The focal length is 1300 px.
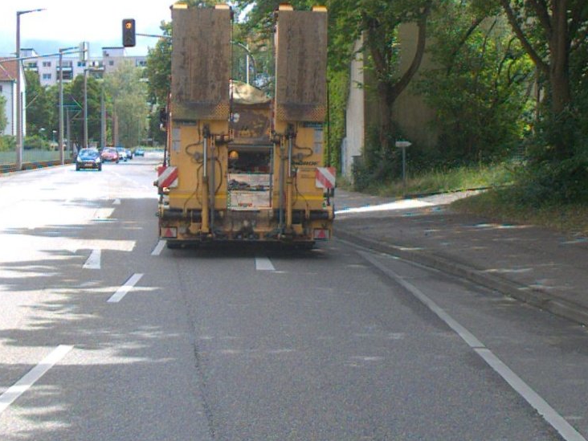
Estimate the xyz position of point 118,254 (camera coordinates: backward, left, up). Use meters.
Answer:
(-19.52, 2.64, -0.48)

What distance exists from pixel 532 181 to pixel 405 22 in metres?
10.8

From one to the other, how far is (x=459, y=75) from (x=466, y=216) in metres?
15.5

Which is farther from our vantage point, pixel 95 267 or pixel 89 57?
pixel 89 57

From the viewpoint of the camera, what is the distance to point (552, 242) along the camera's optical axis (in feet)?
64.4

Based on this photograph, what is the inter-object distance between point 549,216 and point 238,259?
783cm

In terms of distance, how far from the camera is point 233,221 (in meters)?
18.4

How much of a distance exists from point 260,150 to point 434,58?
14072 mm

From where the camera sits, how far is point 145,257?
1890cm

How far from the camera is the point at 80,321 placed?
11915 millimetres

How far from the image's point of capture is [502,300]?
1416 centimetres

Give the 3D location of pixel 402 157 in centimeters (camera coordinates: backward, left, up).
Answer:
(-4030, -335, 187)

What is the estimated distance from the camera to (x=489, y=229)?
23.0 metres

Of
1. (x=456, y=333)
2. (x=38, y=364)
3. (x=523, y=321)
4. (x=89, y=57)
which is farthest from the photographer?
(x=89, y=57)

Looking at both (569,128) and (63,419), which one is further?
(569,128)

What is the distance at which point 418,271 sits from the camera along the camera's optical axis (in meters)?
17.4

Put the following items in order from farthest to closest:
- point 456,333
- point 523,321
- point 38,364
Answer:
point 523,321, point 456,333, point 38,364

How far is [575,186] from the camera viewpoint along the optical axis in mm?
26019

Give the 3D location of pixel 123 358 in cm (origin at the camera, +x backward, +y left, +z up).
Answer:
(-981, 129, -99)

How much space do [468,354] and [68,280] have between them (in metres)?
6.74

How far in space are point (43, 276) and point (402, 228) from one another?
944cm

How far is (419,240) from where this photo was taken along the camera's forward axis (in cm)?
2101

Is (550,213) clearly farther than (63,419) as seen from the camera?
Yes
